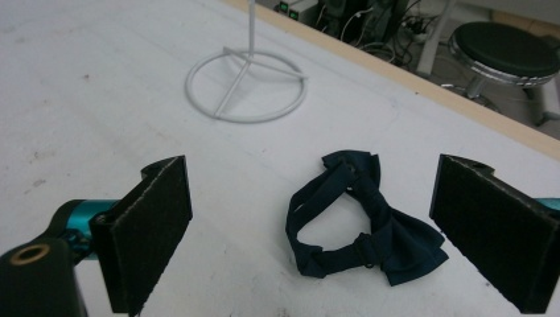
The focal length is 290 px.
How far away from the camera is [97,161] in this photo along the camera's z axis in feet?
0.822

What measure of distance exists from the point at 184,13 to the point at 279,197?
34.8 centimetres

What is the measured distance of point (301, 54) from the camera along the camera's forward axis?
379 millimetres

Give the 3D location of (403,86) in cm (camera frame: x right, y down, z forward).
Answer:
(15.1, -8.8, 35.0)

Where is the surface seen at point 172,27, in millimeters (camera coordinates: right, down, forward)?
(-152, -186, 406)

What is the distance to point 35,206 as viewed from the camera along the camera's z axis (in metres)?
0.220

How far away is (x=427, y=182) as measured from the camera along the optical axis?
25.9 cm

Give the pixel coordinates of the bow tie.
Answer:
(388, 241)

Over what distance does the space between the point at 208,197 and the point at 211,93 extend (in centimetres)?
13.4

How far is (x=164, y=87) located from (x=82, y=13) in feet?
0.742

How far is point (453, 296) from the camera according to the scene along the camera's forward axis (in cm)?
19.6

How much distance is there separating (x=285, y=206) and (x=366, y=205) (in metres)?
0.065

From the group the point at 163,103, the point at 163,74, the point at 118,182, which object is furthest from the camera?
the point at 163,74

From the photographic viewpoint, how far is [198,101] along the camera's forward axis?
30.7 cm

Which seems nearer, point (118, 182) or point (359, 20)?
point (118, 182)

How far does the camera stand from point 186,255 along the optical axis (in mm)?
204

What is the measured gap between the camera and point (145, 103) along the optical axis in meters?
0.301
